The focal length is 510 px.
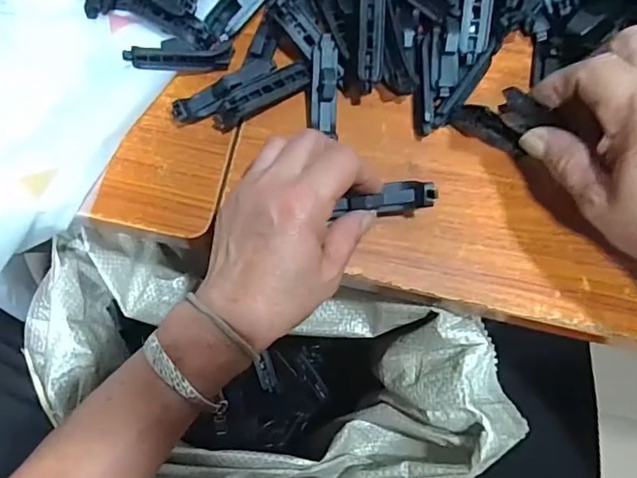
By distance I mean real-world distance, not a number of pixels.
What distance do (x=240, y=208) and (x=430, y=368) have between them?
7.86 inches

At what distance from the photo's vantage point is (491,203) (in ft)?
1.203

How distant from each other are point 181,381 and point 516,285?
8.78 inches

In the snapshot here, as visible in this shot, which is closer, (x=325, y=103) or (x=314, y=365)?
(x=325, y=103)

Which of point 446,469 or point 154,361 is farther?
point 446,469

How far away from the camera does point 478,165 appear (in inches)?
14.74

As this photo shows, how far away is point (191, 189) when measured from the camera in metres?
0.359

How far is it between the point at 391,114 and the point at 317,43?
7.0cm

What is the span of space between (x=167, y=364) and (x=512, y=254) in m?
0.232

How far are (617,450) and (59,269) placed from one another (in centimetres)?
93.1

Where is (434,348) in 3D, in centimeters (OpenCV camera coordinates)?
(8.4, 8.4, 39.5)

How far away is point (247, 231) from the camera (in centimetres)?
28.4

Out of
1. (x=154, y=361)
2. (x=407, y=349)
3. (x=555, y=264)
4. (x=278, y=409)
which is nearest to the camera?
(x=154, y=361)

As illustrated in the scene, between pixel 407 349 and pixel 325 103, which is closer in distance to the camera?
pixel 325 103

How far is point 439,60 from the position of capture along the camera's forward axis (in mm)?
371

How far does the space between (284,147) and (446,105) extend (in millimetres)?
121

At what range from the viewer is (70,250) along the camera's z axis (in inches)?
16.75

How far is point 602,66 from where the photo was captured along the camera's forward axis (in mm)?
296

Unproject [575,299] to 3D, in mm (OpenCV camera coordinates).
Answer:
(159, 42, 354)

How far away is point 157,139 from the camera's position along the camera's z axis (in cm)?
36.5

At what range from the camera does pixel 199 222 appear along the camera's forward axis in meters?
0.353

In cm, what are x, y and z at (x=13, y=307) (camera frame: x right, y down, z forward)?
(-27.0, 6.0, 40.8)

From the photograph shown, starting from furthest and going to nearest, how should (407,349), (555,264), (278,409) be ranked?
(278,409) > (407,349) > (555,264)
